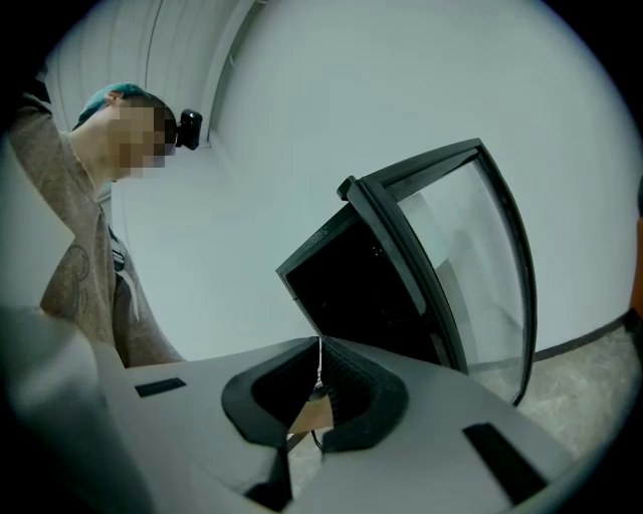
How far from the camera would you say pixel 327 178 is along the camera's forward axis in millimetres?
636

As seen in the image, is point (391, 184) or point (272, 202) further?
point (272, 202)

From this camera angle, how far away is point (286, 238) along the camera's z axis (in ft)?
3.041

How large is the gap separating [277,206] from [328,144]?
46.7 centimetres

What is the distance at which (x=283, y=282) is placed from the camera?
47.0cm

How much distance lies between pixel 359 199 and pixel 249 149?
3.635 ft

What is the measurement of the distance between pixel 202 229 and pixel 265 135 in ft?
2.476

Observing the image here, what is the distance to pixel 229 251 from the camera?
96.3 cm

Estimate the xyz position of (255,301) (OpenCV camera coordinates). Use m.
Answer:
(-0.447, 0.290, 0.955)

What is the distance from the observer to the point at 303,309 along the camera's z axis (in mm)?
455

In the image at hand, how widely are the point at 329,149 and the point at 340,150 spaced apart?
0.057 meters

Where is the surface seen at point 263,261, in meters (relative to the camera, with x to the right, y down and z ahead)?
(-0.431, 0.020, 1.080)

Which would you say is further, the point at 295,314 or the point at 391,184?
the point at 295,314

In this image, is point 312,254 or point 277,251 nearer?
point 312,254

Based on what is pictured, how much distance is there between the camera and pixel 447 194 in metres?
0.390

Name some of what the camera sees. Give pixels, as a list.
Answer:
- fridge [352,292]

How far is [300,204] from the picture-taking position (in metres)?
0.777

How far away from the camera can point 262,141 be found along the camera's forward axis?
0.765 meters
